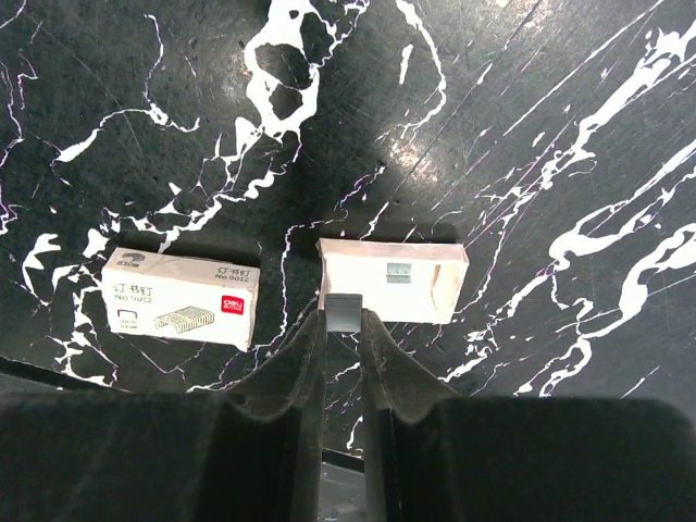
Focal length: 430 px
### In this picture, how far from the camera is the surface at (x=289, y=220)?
158 millimetres

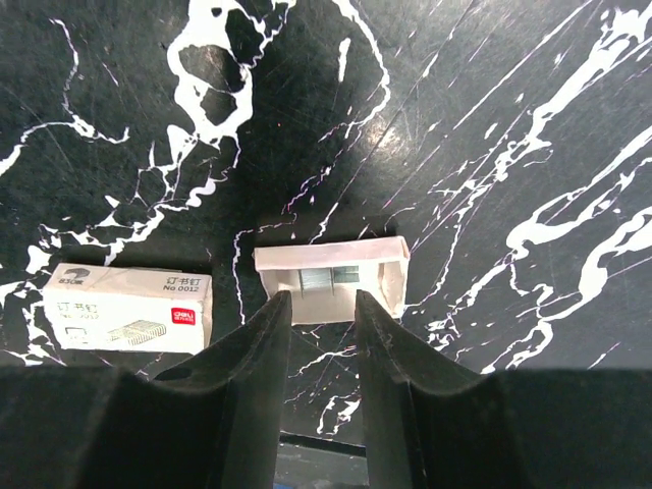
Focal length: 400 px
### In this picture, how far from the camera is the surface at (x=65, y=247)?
143 millimetres

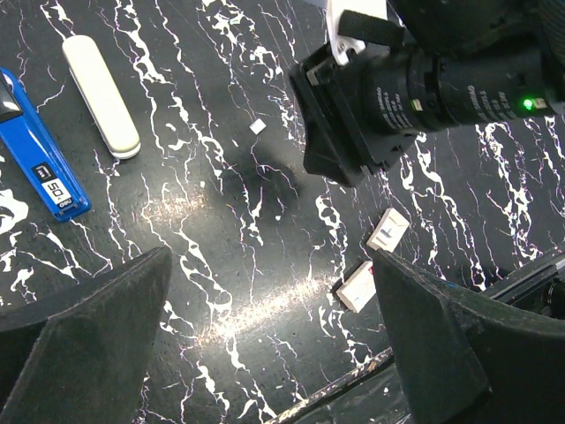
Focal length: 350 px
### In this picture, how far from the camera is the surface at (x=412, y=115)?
208 millimetres

